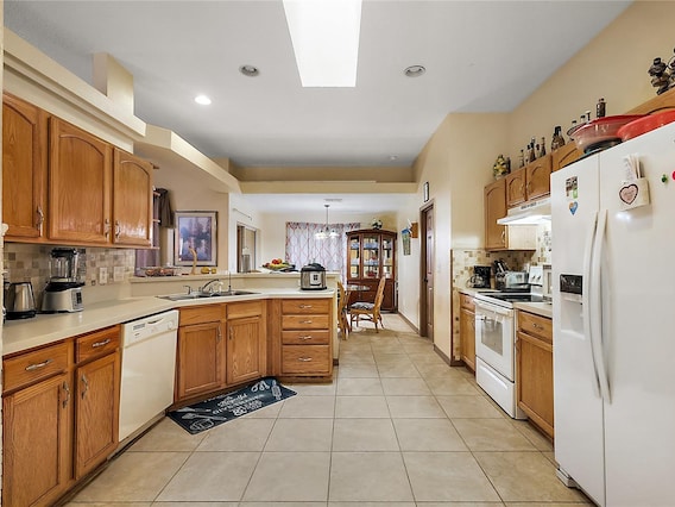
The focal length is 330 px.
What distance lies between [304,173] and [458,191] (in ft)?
9.54

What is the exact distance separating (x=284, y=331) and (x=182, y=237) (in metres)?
2.81

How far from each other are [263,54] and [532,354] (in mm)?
2979

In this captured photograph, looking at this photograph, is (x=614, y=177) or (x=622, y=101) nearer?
(x=614, y=177)

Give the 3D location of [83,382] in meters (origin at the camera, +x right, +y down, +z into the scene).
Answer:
(-1.32, 0.67, 1.74)

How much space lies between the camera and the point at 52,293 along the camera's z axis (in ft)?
6.89

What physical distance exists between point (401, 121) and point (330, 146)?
121 centimetres

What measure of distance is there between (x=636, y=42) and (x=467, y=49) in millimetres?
1028

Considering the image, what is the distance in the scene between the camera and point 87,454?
1767mm

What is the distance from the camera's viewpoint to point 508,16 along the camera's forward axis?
84.6 inches

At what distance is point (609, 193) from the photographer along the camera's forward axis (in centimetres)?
143

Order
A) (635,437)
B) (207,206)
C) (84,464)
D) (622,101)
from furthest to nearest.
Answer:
(207,206)
(622,101)
(84,464)
(635,437)

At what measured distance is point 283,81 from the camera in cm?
300

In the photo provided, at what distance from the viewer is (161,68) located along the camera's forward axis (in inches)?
110

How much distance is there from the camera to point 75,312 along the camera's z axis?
2.16m

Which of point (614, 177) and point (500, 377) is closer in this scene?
point (614, 177)

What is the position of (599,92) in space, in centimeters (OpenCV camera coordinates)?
(192, -118, 240)

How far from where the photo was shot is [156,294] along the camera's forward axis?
10.2 feet

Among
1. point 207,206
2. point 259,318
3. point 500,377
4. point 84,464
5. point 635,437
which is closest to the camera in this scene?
point 635,437

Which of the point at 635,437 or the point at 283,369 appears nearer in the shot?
the point at 635,437

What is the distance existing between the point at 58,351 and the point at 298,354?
196 centimetres

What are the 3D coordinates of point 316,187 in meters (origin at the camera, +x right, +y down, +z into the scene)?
(-0.33, -1.05, 5.30)

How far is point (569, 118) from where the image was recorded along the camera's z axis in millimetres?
2729
